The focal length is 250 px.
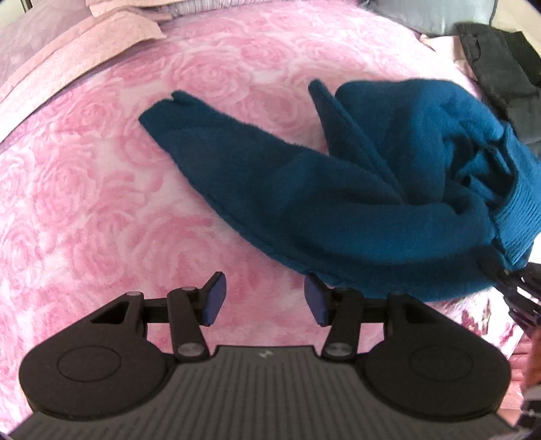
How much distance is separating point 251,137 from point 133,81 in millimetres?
241

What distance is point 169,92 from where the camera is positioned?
31.0 cm

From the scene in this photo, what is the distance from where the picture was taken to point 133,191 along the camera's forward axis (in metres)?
0.246

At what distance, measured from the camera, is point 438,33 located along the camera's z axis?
0.444 metres

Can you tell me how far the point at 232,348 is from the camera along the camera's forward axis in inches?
2.43

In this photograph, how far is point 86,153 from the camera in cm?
26.4

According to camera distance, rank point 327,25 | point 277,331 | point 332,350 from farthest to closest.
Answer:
point 327,25 → point 277,331 → point 332,350

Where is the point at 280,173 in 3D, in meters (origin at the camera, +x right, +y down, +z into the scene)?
(0.014, -0.039, 0.229)

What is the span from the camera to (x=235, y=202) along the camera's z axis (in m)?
0.229

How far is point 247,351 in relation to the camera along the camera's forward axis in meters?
0.061

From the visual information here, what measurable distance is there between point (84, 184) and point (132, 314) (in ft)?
0.827

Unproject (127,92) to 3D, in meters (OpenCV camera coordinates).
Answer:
(-0.209, -0.188, 0.309)

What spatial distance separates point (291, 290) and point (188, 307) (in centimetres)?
14.2

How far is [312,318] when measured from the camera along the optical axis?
8.00 inches

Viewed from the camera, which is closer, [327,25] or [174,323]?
[174,323]

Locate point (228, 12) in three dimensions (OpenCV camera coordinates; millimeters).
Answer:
(-85, -467, 432)

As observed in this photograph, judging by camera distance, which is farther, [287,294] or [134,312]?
[287,294]

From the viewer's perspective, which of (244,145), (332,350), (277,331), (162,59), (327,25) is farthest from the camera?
(327,25)

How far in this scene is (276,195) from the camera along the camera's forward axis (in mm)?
223

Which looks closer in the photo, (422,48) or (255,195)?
(255,195)

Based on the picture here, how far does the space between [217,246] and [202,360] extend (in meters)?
0.172

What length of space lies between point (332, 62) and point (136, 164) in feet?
1.147

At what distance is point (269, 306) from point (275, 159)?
13.7cm
